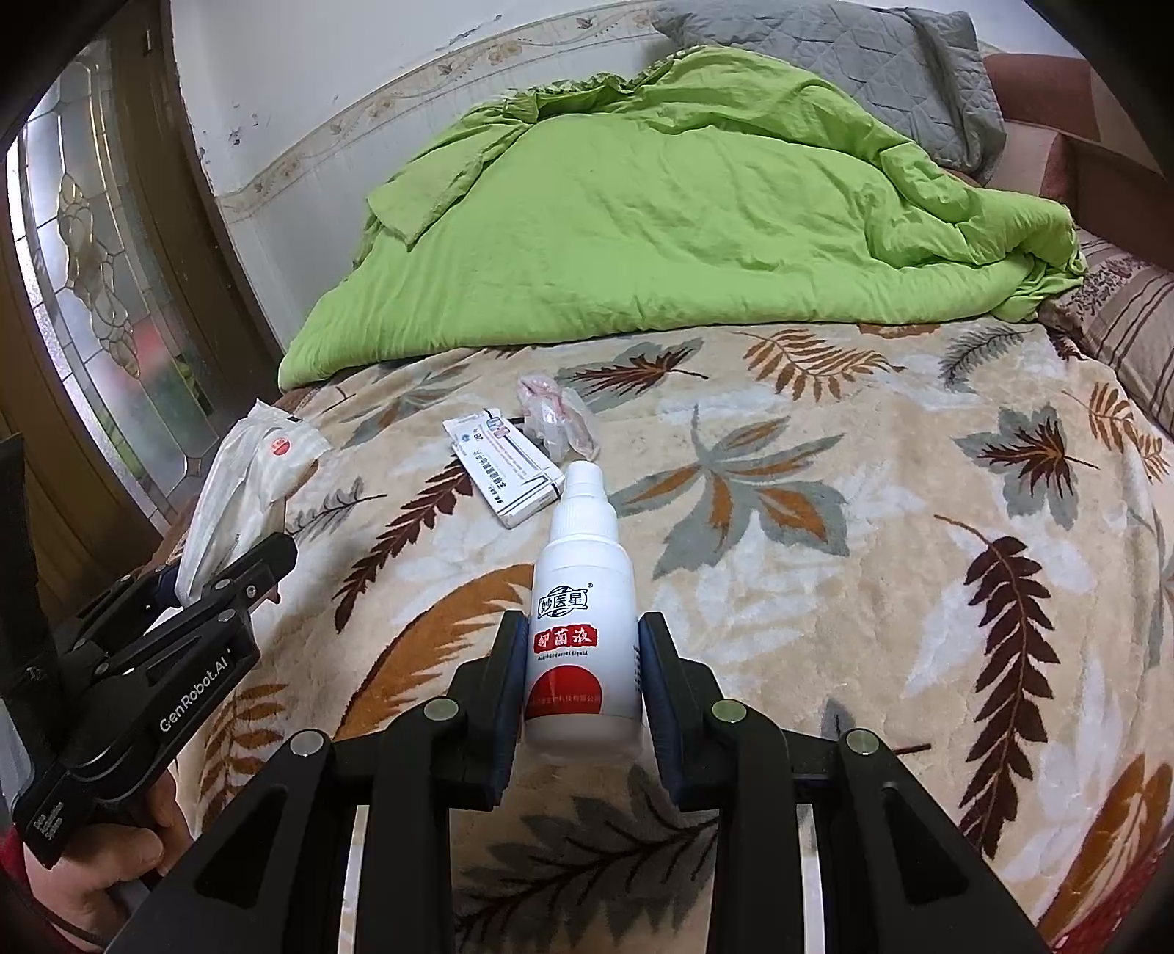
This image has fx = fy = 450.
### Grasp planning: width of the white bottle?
0.027 metres

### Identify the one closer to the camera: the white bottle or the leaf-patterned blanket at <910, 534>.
the white bottle

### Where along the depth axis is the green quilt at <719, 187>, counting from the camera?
0.465 metres

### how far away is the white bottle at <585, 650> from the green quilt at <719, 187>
0.611 metres

